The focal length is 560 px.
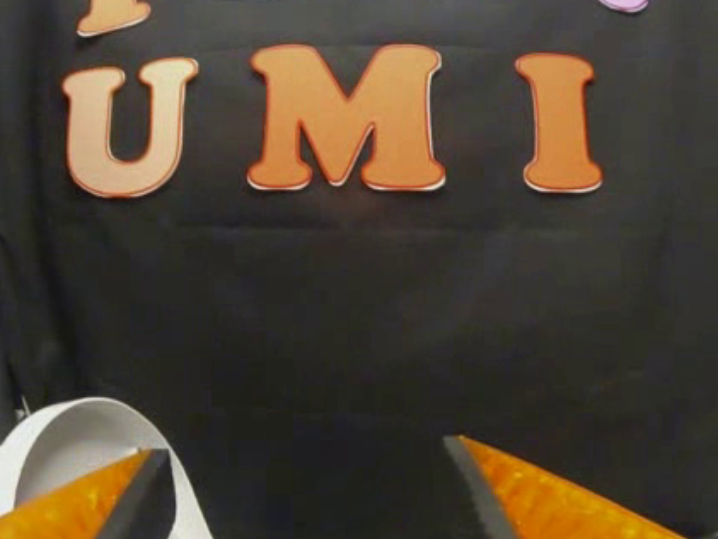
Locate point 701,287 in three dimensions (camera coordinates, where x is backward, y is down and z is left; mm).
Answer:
(-1029, 56, -730)

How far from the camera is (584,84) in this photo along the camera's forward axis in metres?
1.06

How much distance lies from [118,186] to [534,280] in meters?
0.87

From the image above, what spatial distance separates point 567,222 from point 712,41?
699mm

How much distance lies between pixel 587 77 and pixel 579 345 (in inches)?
25.10

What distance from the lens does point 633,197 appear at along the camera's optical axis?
1051mm

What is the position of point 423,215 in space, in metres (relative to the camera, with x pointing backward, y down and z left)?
(-1.045, -0.115, -0.123)

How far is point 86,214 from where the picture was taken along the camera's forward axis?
3.610ft

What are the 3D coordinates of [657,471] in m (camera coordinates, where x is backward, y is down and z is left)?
(-1.007, 0.505, -0.648)

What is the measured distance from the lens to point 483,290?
104.2 centimetres

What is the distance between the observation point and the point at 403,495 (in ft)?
3.41

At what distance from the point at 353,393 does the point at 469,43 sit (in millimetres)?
842

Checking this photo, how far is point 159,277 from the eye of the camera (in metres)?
1.08

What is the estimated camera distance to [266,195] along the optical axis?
3.453ft

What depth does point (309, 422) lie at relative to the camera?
1056 millimetres

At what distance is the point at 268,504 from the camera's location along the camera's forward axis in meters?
1.07

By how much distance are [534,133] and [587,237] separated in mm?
259

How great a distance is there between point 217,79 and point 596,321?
95.3 centimetres
